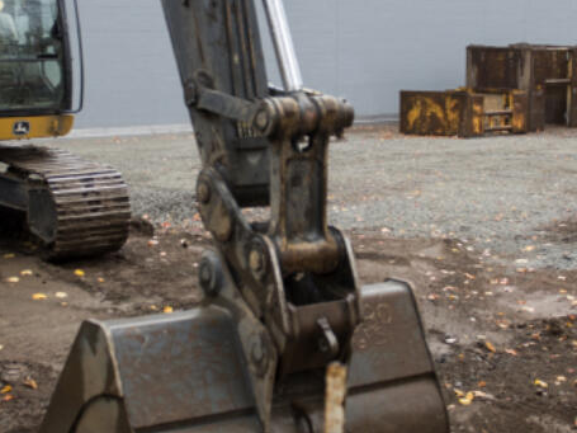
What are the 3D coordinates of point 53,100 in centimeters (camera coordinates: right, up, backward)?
(-214, 106, -991)

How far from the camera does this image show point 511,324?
7.88 metres

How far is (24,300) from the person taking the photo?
8.49 meters

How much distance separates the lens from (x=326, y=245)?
13.4 feet

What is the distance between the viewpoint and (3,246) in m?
10.5

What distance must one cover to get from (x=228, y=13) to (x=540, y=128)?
21.1 meters

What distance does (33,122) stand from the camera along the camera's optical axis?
9.82 metres

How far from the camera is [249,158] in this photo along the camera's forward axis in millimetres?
4728

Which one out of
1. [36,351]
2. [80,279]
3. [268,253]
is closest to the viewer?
[268,253]

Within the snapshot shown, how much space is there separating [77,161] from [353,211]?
3715mm

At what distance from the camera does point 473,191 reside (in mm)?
14475

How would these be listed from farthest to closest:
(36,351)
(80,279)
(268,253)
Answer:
1. (80,279)
2. (36,351)
3. (268,253)

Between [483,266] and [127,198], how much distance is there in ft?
10.6

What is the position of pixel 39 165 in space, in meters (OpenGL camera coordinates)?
(-2.30, 0.47, -10.05)

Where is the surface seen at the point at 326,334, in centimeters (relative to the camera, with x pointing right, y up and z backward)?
(14, -43, -400)

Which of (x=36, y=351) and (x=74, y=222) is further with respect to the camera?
(x=74, y=222)

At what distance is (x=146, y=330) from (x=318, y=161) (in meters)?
0.96

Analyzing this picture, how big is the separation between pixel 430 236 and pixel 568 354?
406 cm

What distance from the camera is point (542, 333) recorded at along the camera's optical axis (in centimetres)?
766

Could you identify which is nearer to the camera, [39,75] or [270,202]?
[270,202]

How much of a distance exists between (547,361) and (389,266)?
9.46 feet

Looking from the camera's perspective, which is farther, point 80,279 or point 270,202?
point 80,279

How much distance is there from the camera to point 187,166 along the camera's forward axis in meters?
17.4
